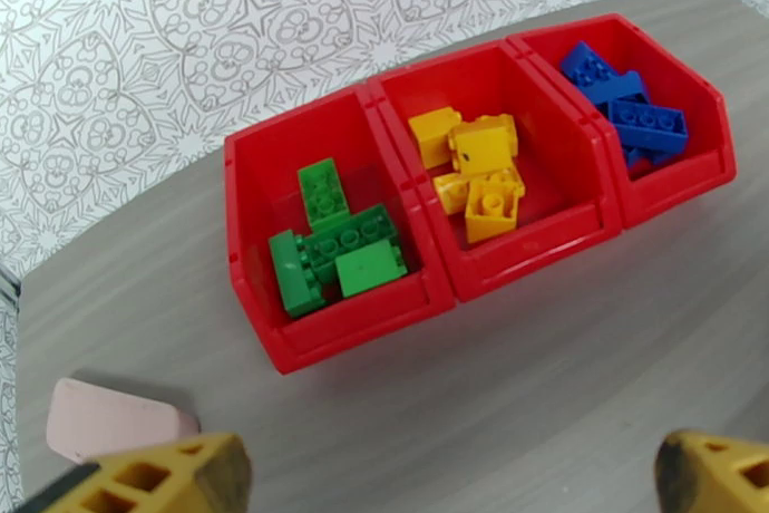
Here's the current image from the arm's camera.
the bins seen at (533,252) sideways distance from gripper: 5.5 centimetres right
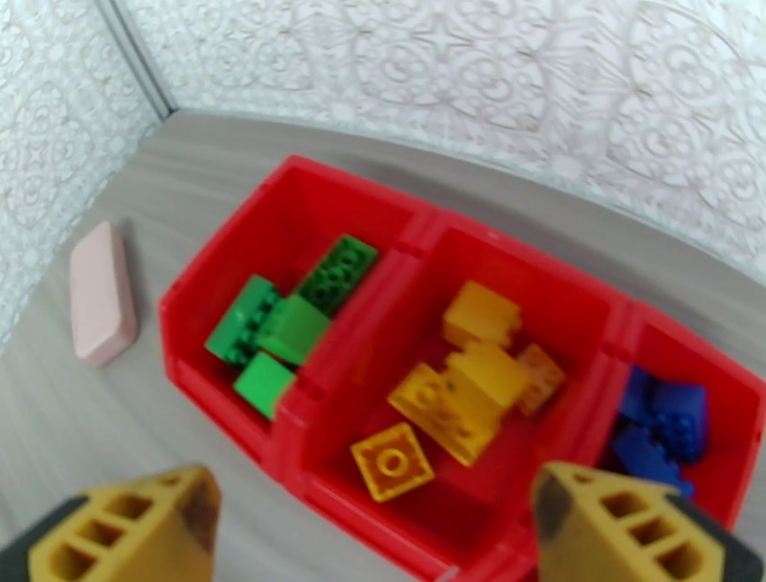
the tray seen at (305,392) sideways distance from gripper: 3.7 centimetres left
